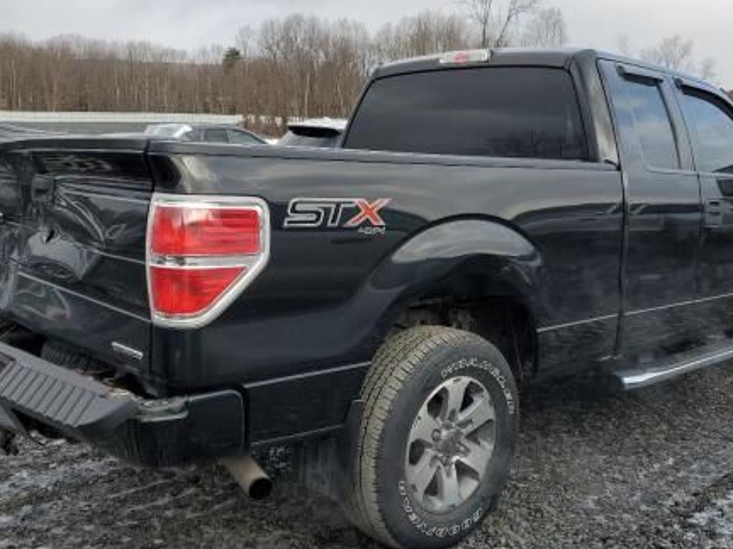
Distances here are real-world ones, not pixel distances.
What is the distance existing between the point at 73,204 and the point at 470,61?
225 centimetres

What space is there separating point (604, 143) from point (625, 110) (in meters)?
0.30

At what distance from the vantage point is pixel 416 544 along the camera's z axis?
2.77 m

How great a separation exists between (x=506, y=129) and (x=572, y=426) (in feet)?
5.42

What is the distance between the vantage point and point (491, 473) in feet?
9.81

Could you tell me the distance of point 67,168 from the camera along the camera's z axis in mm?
2634

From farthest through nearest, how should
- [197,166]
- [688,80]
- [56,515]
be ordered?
[688,80] > [56,515] > [197,166]

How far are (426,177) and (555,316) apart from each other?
92 cm

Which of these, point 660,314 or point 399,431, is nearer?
point 399,431

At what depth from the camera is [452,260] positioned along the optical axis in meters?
2.78

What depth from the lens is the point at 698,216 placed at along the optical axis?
12.8 feet

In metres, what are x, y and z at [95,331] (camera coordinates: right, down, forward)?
(-0.84, 0.18, 2.54)

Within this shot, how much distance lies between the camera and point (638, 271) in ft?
11.8

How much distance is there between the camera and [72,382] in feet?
8.07

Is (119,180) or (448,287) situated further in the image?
(448,287)

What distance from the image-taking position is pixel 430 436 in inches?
110

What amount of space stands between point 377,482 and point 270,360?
0.58 meters

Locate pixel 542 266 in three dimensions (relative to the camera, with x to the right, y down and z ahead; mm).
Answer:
(705, -31, 3127)

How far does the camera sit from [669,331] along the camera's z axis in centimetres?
386

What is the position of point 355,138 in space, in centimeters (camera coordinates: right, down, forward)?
(-6, -78, 454)

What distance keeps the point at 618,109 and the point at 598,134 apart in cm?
24

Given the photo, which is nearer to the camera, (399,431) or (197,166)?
(197,166)

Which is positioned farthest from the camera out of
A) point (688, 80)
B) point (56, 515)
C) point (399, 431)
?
point (688, 80)
